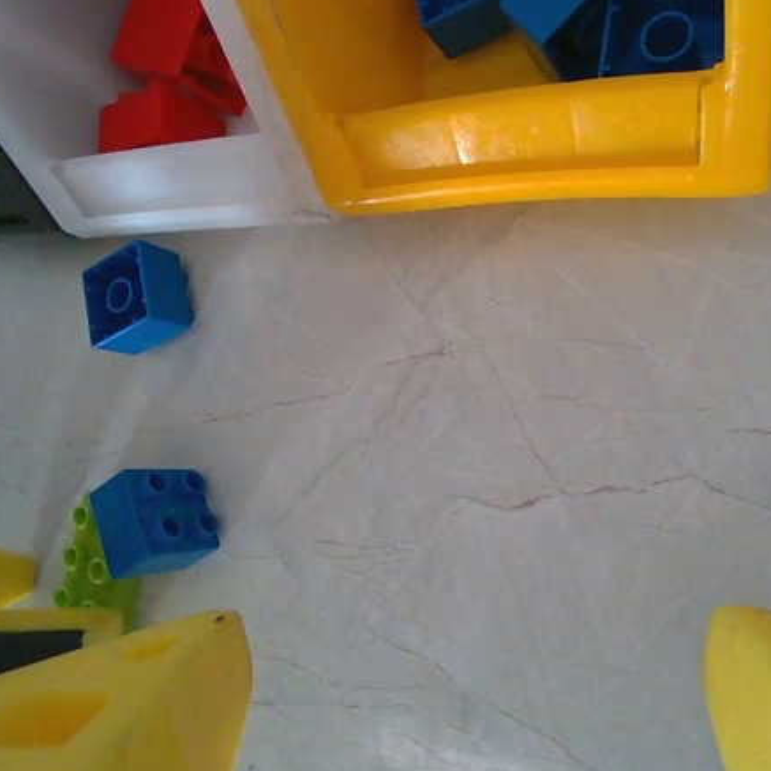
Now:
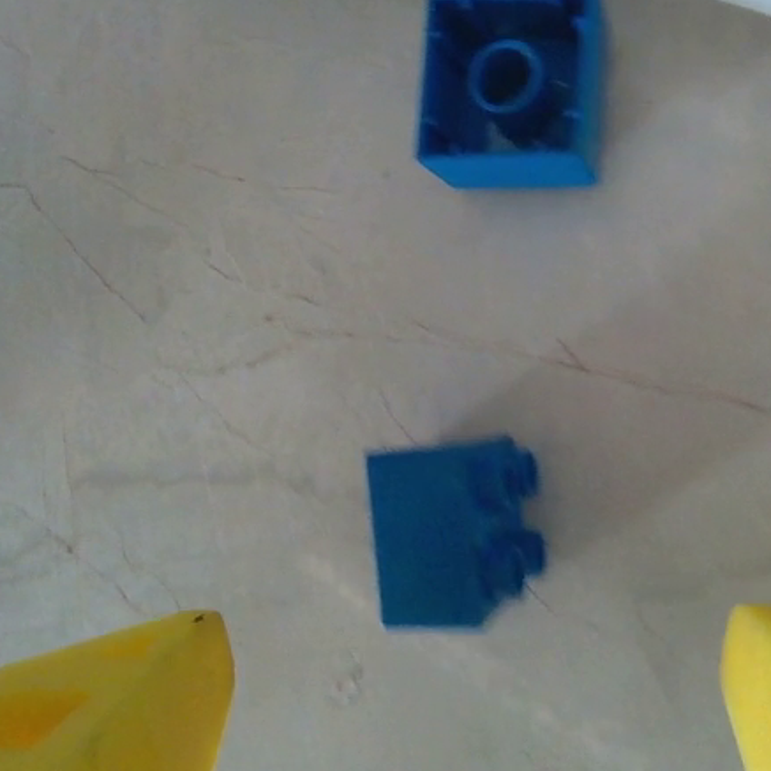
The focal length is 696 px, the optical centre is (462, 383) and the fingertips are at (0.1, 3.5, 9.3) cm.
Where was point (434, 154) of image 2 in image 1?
[99, 341]
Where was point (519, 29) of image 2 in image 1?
[121, 271]
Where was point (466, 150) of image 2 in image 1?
[109, 334]
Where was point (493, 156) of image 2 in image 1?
[119, 331]
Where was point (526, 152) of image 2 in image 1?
[131, 324]
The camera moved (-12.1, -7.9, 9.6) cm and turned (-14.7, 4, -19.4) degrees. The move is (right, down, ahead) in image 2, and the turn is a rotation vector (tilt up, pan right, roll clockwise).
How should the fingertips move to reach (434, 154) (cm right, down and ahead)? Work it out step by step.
Same point in image 1: (99, 341)
Lens distortion: small
Corrected for the turn = (99, 341) rotated by (14.7, -4, 19.4) degrees = (76, 8)
Disparity in x = 76 - 434 = -358 px
Pixels from centre = 76 - 462 = -386 px
Depth = (focal length * move right - pixels from centre * move ahead) / disparity = (696 * (-12.1) - (-386) * 9.6) / (-358) = (-8421.6 - (-3705.6)) / (-358) = -4716 / (-358) = 13.2 cm
Right of the camera = (x - centre x) * depth / focal length = (434 - 462) * 13.2 / 696 = -0.5 cm
Down from the camera = (y - centre y) * depth / focal length = (154 - 383) * 13.2 / 696 = -4.3 cm
From the fingertips = (right, down, depth) - fingertips = (-0.5, -4.3, 13.2) - (0.1, 3.5, 9.3) = (-0.6, -7.8, 3.9) cm
Between the fingers? no
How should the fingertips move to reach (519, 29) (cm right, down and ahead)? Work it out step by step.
Same point in image 1: (121, 271)
Lens distortion: small
Corrected for the turn = (121, 271) rotated by (14.7, -4, 19.4) degrees = (118, -66)
Disparity in x = 118 - 519 = -401 px
Pixels from centre = 118 - 462 = -344 px
Depth = (focal length * move right - pixels from centre * move ahead) / disparity = (696 * (-12.1) - (-344) * 9.6) / (-401) = (-8421.6 - (-3302.4)) / (-401) = -5119.2 / (-401) = 12.8 cm
Right of the camera = (x - centre x) * depth / focal length = (519 - 462) * 12.8 / 696 = 1.0 cm
Down from the camera = (y - centre y) * depth / focal length = (29 - 383) * 12.8 / 696 = -6.5 cm
From the fingertips = (right, down, depth) - fingertips = (1.0, -6.5, 12.8) - (0.1, 3.5, 9.3) = (0.9, -10.0, 3.5) cm
Between the fingers? no
